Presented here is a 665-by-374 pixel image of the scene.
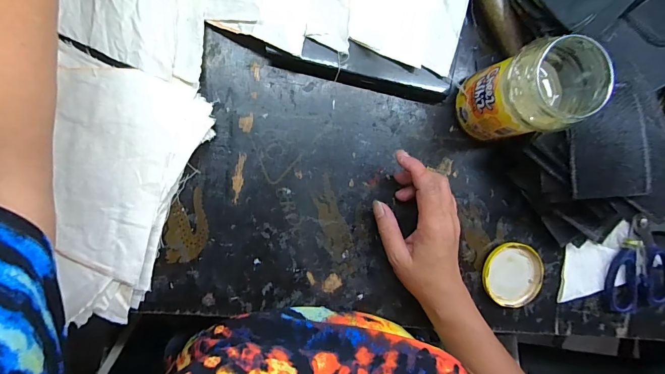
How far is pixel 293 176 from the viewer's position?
1.237 feet

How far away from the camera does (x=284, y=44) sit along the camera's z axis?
345mm

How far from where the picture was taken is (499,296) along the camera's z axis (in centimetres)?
40.9

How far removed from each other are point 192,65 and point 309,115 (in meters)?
0.124

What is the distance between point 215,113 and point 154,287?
18.6 centimetres

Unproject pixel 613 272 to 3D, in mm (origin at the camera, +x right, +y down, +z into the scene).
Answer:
(337, 103, 426)

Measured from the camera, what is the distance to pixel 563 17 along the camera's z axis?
0.333 m

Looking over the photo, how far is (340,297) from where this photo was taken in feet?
1.260

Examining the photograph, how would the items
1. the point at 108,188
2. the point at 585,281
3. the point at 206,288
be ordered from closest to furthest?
the point at 108,188
the point at 206,288
the point at 585,281

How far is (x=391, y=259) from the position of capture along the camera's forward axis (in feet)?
1.168

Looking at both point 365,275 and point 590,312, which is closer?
point 365,275

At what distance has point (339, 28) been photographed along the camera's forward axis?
1.148ft

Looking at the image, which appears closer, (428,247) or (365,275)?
(428,247)

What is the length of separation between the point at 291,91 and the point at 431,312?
27.0 cm

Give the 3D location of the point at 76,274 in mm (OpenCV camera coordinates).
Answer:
(-232, 79, 322)

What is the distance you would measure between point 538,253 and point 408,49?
274 mm

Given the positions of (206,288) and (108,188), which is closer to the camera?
(108,188)

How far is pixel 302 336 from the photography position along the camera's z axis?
32.8cm

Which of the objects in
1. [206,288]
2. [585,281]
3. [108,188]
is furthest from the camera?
[585,281]

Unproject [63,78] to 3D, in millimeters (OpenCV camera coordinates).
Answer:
(-249, -100, 328)

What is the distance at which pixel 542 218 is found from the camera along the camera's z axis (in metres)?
0.402

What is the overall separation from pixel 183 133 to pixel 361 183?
18.7 centimetres

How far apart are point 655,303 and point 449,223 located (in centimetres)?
31.6
